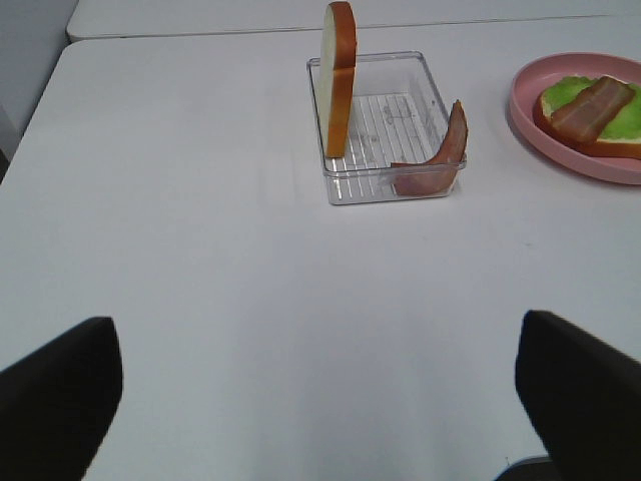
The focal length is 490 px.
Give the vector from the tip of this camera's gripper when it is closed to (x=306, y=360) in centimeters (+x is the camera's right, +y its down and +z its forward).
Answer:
(-0.9, 7.7, 26.1)

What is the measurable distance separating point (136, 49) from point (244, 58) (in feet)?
0.485

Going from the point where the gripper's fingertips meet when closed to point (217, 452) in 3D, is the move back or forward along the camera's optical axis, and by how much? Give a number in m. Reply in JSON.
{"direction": "forward", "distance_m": 0.219}

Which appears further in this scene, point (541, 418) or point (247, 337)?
point (247, 337)

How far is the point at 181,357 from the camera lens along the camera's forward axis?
384mm

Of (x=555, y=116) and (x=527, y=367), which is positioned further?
(x=555, y=116)

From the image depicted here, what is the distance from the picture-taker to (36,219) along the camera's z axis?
0.474 m

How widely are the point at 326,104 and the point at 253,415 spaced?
299 millimetres

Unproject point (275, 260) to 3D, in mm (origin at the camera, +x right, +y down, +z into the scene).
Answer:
(-38, 37, 444)

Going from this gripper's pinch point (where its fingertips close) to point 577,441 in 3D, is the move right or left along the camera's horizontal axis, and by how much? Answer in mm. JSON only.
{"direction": "right", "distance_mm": 51}

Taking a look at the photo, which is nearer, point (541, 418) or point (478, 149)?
point (541, 418)

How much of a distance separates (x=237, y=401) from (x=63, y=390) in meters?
0.285

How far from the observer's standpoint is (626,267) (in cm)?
43.9

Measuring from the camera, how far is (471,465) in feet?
1.096

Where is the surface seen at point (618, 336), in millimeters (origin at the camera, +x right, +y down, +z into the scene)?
(238, 93, 396)

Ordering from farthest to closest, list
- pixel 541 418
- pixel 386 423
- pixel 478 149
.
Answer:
pixel 478 149
pixel 386 423
pixel 541 418

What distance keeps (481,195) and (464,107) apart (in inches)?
5.65

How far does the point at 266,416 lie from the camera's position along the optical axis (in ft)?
1.165

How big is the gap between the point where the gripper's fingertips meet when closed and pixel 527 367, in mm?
49

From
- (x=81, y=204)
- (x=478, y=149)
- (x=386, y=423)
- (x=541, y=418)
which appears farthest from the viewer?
(x=478, y=149)

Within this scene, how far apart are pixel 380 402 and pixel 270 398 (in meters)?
0.080

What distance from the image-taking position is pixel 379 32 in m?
0.698

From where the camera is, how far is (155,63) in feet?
2.123

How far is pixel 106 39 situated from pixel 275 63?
241mm

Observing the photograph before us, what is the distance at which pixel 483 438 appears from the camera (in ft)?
1.133

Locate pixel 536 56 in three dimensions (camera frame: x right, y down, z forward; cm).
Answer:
(28.7, -21.3, 65.7)

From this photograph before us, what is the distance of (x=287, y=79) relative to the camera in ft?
2.048
